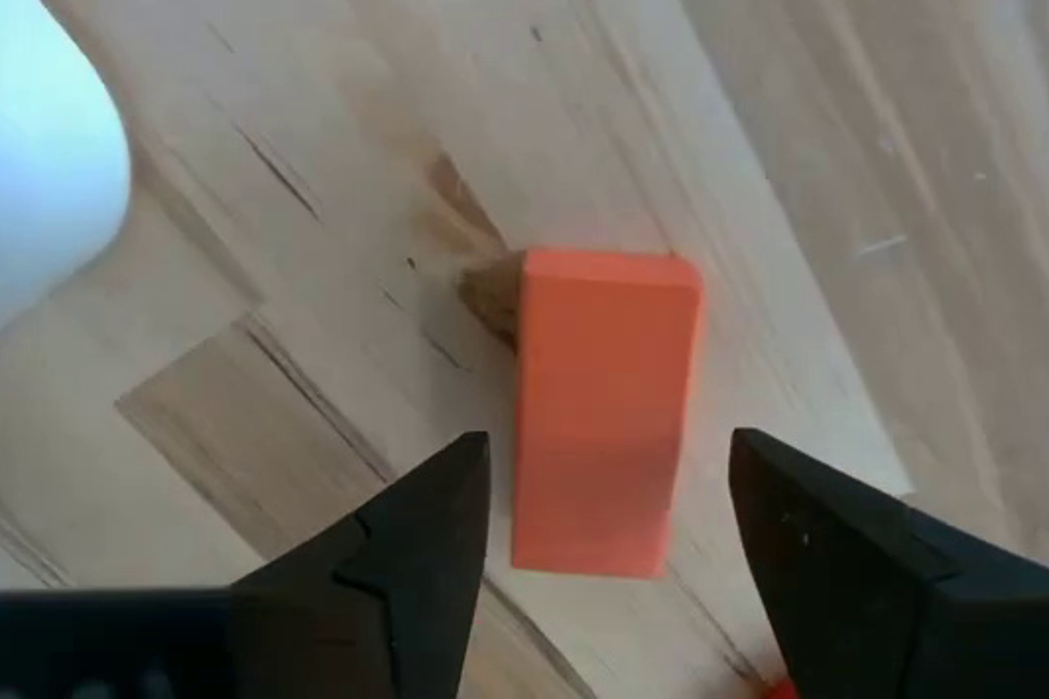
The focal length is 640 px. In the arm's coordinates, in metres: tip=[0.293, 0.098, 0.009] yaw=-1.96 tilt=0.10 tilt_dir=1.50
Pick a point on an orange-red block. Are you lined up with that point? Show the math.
Orange-red block: at (601, 410)
Where the gripper would land: (618, 447)
Offset right in the image ≈ -0.003 m
Offset up in the image ≈ 0.007 m
Image right, in the arm's axes = (cos(yaw), sin(yaw)) = (cos(-1.96), sin(-1.96)) = (-0.379, -0.925)
Image up, in the arm's axes = (-sin(yaw), cos(yaw)) = (0.925, -0.379)
Move = offset right × image right + offset up × image up = -0.003 × (-0.379, -0.925) + 0.007 × (0.925, -0.379) = (0.008, 0.000) m
Target = tip + move = (0.293, 0.098) + (0.008, 0.000) = (0.301, 0.098) m
Length of the move = √(0.008² + 0.000²) = 0.008 m
Lined up (within 0.02 m)? 0.008 < 0.02, so yes
